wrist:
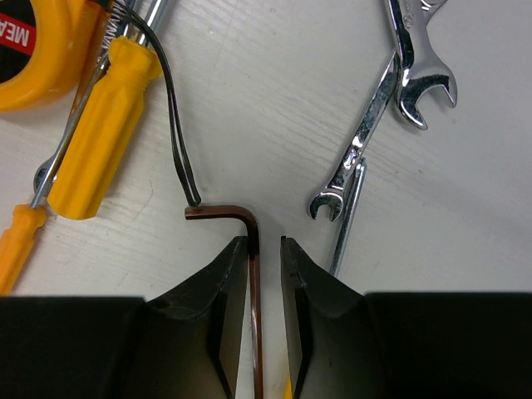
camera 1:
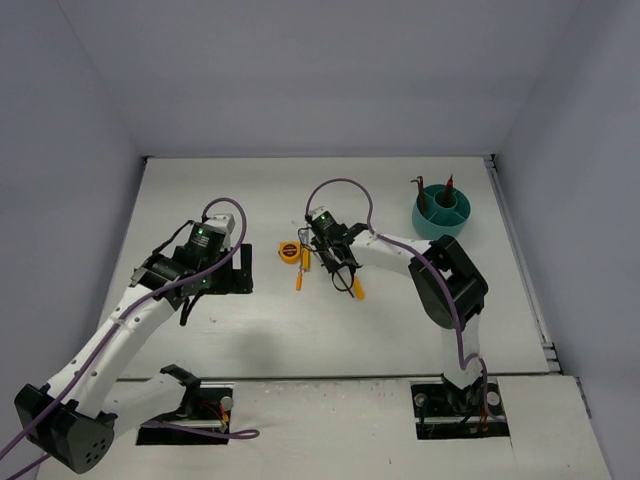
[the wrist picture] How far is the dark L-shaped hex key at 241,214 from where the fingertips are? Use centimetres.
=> approx. 1.7 cm
